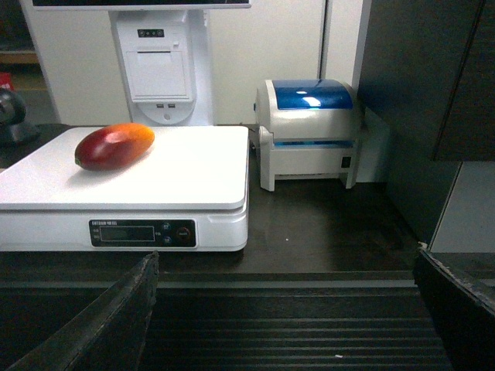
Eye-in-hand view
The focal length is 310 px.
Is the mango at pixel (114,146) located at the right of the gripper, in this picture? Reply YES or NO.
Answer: NO
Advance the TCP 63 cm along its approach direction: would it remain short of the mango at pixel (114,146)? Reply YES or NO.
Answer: NO
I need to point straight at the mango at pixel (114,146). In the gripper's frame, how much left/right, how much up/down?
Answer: left 19.8 cm, then down 8.5 cm
